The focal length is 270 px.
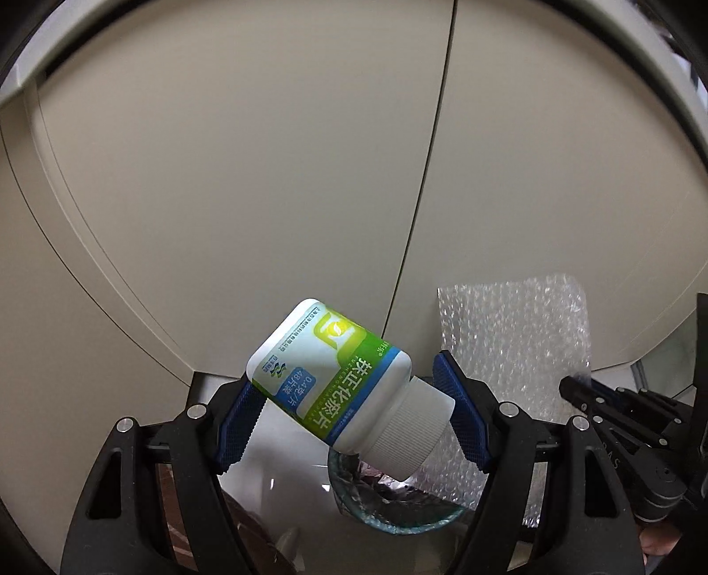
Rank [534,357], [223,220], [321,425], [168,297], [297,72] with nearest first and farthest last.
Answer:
[321,425], [297,72], [534,357], [223,220], [168,297]

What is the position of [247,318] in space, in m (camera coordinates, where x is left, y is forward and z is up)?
(0.147, 0.365, -0.038)

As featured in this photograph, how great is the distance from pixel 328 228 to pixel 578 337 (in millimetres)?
258

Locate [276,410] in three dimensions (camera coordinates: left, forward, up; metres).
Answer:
(0.198, 0.659, -0.317)

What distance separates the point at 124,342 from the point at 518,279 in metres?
0.601

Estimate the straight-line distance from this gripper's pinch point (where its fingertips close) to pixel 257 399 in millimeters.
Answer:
53

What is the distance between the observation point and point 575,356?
0.177 meters

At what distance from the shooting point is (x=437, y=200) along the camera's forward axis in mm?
206

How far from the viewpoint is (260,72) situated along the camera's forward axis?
12.7 cm

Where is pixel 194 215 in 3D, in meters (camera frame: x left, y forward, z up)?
(0.148, 0.221, 0.072)

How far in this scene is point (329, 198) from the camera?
211mm

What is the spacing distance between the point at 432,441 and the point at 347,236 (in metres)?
0.199

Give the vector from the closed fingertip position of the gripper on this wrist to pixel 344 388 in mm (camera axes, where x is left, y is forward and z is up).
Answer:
(2, -53, 6)

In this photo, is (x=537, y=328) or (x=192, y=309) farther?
(x=192, y=309)

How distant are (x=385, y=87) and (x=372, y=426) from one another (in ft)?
0.597

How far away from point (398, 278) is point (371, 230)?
0.235 feet

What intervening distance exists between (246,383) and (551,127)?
0.818ft

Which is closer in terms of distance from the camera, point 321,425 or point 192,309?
point 321,425

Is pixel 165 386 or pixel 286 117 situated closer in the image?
pixel 286 117

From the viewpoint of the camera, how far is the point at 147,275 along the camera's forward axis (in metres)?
0.293

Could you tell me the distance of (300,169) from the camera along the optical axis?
7.45 inches

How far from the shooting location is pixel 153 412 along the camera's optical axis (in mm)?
405

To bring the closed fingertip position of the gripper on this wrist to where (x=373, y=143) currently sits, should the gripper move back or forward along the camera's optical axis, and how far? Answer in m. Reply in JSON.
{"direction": "forward", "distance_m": 0.041}

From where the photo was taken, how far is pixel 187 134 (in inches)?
6.15

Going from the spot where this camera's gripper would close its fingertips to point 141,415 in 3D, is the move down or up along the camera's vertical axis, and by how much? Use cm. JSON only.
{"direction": "down", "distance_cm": 20.2}

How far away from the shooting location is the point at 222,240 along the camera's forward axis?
0.249m

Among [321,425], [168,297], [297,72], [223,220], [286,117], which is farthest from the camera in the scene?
[168,297]
